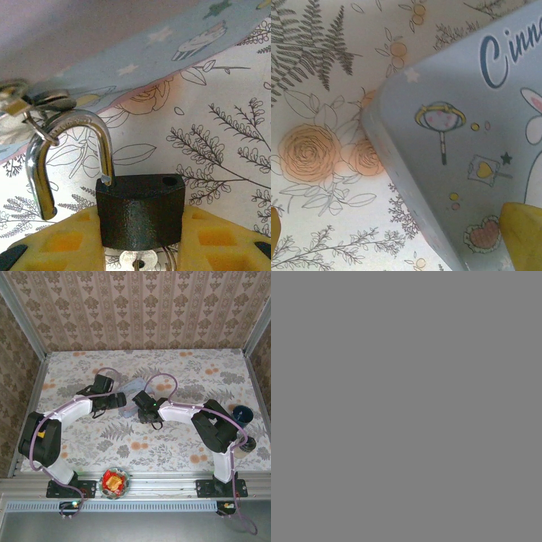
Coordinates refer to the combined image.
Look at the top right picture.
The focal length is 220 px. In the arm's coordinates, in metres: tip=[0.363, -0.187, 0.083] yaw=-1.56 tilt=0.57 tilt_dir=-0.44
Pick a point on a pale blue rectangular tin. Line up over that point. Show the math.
Pale blue rectangular tin: at (473, 141)
Where the gripper would land: (363, 189)
Offset right in the picture ≈ 0.033 m
Offset up in the picture ≈ 0.032 m
Picture right, in the arm's axes = (cos(yaw), sin(yaw)) = (cos(-1.56), sin(-1.56)) = (0.011, -1.000)
Picture up, in the arm's axes = (-sin(yaw), cos(yaw)) = (1.000, 0.011)
Move = offset right · picture right + offset up · picture up = 0.033 · (0.011, -1.000) + 0.032 · (1.000, 0.011) = (0.032, -0.033) m
New position = tip + move = (0.363, -0.187) + (0.032, -0.033) = (0.395, -0.220) m
Length of the move = √(0.032² + (-0.033)²) = 0.046 m
Already lined up (within 0.02 m)? 0.046 ≥ 0.02, so no
